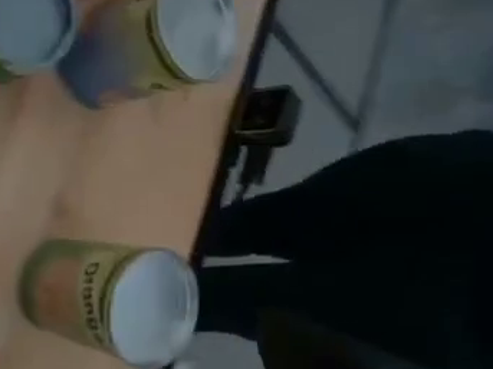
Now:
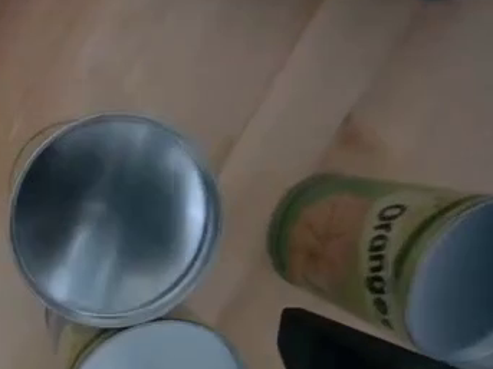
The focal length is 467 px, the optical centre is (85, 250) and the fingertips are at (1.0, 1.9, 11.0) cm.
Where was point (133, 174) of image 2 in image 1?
out of view
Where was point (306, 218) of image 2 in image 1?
[41, 278]
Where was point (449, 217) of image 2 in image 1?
[122, 269]
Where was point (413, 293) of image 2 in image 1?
[113, 325]
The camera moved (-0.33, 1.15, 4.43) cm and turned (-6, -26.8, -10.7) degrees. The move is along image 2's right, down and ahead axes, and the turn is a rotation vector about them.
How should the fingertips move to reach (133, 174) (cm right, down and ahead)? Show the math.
Same point in image 1: out of view, so can't triangulate
Depth ≈ 14.1 cm
Right of the camera = (x - centre x) * depth / focal length = (133 - 85) * 14.1 / 467 = 1.4 cm
Down from the camera = (y - centre y) * depth / focal length = (174 - 250) * 14.1 / 467 = -2.3 cm
Offset = (right, down, depth) - fingertips = (1.4, -2.3, 14.1) - (1.0, 1.9, 11.0) = (0.4, -4.2, 3.1) cm
Would the fingertips close on that exact spot? no
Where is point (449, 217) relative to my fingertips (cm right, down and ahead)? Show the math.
Same point in image 1: (122, 269)
Lens distortion: small
Without the rotation = (122, 269) rotated by (6, 26.8, 10.7) degrees = (368, 249)
Parallax in x = 368 - 449 = -81 px
Pixels from centre = 368 - 85 = 283 px
Depth = (focal length * move right - pixels from centre * move ahead) / parallax = (467 * (-0.33) - 283 * 4.43) / (-81) = (-154.11 - 1253.69) / (-81) = -1407.8 / (-81) = 17.4 cm
Right of the camera ≈ 13.8 cm
Down from the camera ≈ -1.2 cm
Offset = (right, down, depth) - fingertips = (13.8, -1.2, 17.4) - (1.0, 1.9, 11.0) = (12.8, -3.1, 6.4) cm
Would the fingertips close on that exact spot? no
